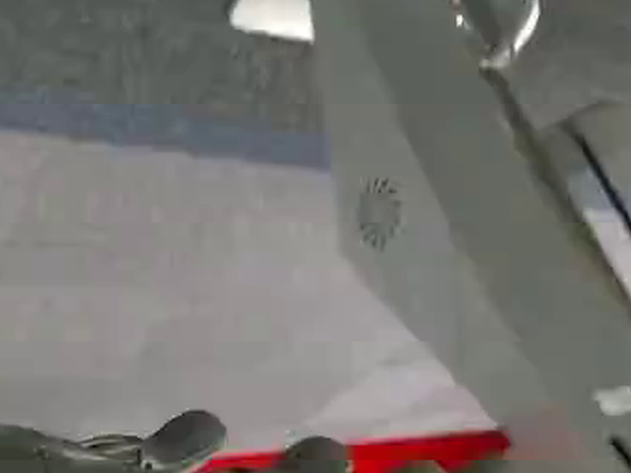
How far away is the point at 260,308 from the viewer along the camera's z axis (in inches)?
92.66

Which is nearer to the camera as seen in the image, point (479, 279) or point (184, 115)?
point (479, 279)

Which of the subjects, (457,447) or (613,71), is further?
(613,71)

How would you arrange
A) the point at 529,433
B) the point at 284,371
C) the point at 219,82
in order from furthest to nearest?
1. the point at 284,371
2. the point at 219,82
3. the point at 529,433

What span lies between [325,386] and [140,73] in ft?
6.09

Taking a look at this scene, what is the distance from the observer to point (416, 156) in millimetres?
1003

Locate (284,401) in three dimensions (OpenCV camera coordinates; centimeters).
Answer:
(-12.0, 63.7, 305.7)

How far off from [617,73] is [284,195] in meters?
0.81

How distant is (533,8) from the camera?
5.131 feet

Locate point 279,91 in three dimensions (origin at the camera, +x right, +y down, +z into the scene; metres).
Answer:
(-0.072, -0.280, 1.582)

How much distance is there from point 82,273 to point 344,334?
103.3 centimetres

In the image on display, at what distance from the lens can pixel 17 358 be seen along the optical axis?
7.144ft

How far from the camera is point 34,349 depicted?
84.72 inches

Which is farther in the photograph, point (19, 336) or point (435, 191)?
point (19, 336)

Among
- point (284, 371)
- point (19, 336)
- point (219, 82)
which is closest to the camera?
point (219, 82)

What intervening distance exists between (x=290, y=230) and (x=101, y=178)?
0.56 m

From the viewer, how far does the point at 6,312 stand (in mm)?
1954

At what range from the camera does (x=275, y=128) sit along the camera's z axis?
168.1cm

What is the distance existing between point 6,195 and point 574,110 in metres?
1.30

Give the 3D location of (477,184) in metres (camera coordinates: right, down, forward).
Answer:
(0.205, -0.065, 1.033)

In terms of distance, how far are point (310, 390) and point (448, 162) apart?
213.1cm

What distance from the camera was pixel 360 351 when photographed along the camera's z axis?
2847 mm

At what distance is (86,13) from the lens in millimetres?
1287
